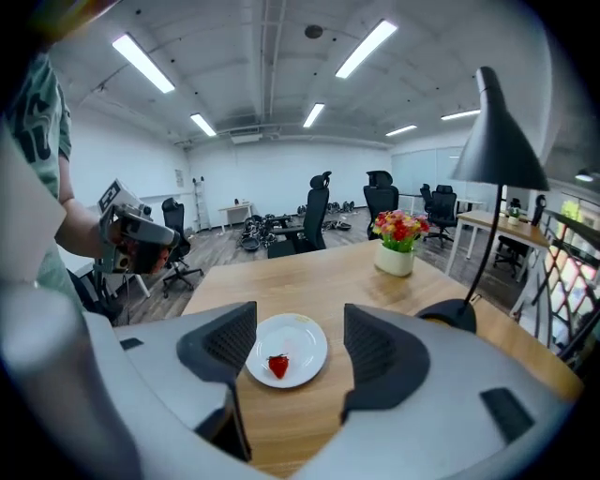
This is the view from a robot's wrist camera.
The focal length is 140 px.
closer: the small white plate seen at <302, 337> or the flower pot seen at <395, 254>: small white plate
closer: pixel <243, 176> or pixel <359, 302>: pixel <359, 302>
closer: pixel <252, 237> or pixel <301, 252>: pixel <301, 252>
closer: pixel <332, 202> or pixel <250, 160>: pixel <250, 160>
